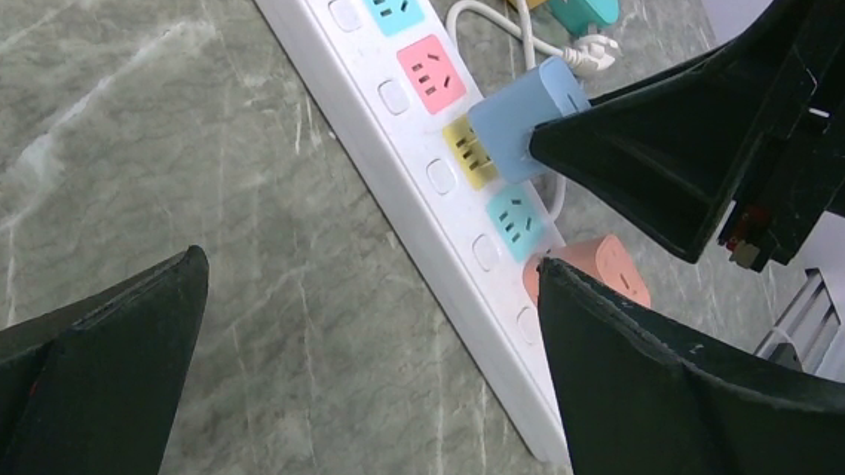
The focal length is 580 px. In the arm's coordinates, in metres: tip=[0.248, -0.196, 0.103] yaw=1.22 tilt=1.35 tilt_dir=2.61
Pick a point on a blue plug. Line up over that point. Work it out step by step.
Blue plug: pixel (548, 94)
Spot straight below the gripper: (221, 319)
Error right in the image ≈ 0.086 m
Error up in the image ≈ 0.090 m
Image right, in the arm's axes = (cos(yaw), sin(yaw)) = (cos(1.22), sin(1.22)) = (0.344, 0.939)
Image up, in the arm's axes = (-sin(yaw), cos(yaw)) = (-0.939, 0.344)
Move = error right × image right + error up × image up = 0.086 × (0.344, 0.939) + 0.090 × (-0.939, 0.344) = (-0.055, 0.112) m
Goal = tip + move = (0.248, -0.196) + (-0.055, 0.112) = (0.193, -0.084) m
Distance to move = √((-0.055)² + 0.112²) = 0.125 m
Lined up before the move (within 0.02 m)? 0.125 ≥ 0.02, so no
